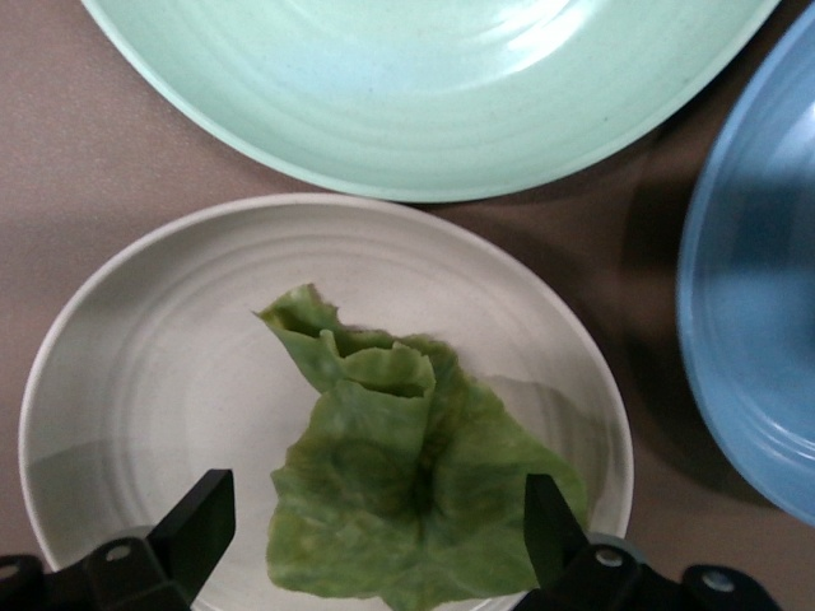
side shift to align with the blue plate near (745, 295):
right 12.1 cm
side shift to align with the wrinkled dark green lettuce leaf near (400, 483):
right 0.7 cm
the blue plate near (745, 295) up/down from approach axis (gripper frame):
up 6.7 cm
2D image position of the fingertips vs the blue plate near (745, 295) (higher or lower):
lower
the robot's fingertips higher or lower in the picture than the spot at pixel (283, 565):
higher
